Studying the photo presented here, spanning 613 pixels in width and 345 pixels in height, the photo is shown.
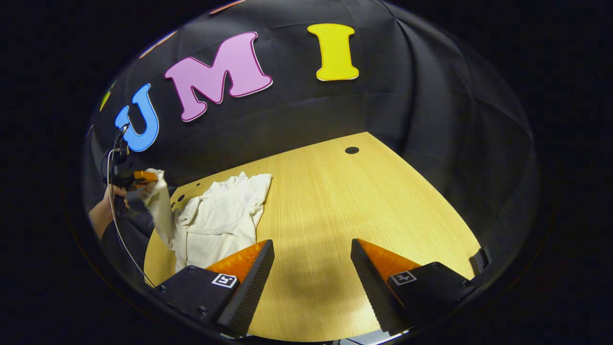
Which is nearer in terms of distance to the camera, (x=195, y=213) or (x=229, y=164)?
(x=195, y=213)

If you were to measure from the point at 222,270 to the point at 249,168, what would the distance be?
2.017ft

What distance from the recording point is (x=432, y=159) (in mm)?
529

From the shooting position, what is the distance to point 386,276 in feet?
0.23

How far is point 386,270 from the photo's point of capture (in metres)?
0.08

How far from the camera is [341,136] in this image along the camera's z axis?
0.68 metres

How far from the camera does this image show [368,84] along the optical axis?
49.4 centimetres

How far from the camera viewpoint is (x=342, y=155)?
552 mm

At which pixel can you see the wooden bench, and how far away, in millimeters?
[335,201], 381 millimeters

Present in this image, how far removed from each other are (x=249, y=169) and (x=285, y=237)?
0.42m

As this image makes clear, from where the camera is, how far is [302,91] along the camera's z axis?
1.603 feet

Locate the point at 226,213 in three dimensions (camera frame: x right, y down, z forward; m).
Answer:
(-0.252, 0.132, 0.421)

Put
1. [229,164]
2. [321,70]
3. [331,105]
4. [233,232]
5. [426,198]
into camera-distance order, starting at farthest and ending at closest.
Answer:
[229,164] > [331,105] > [321,70] > [233,232] > [426,198]

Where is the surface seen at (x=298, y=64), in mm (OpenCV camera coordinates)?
(-32, -445, 403)

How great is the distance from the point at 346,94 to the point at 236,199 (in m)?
0.60

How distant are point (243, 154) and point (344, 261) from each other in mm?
618

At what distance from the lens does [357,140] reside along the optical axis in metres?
0.62

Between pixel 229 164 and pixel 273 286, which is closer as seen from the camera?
pixel 273 286
